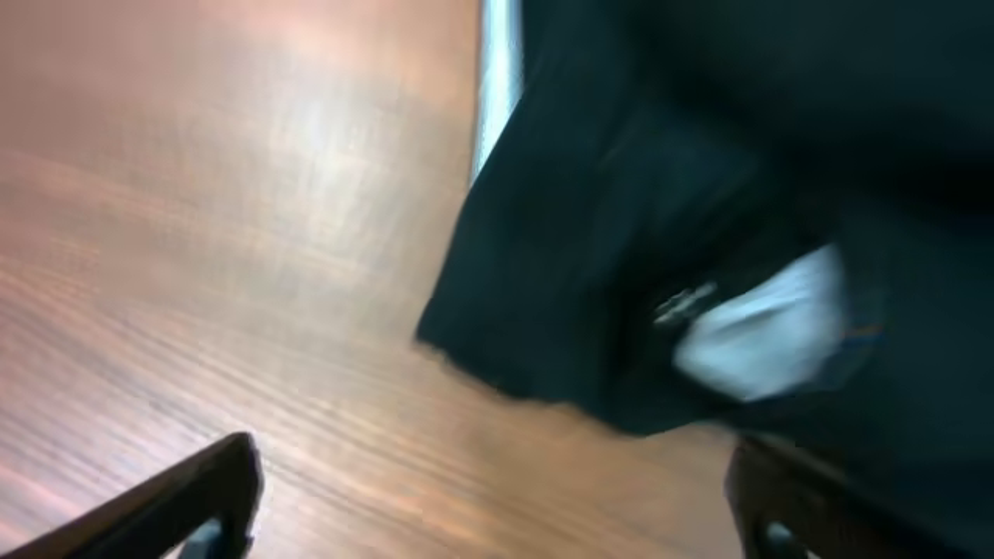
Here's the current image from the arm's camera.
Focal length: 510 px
Which way should the fabric @ (757, 347) slide to reach the farther side edge of the photo, right or left? left
If the robot turned its wrist camera as little as possible so that the black cloth @ (736, 132) just slipped out of view, would it turn left or right? left
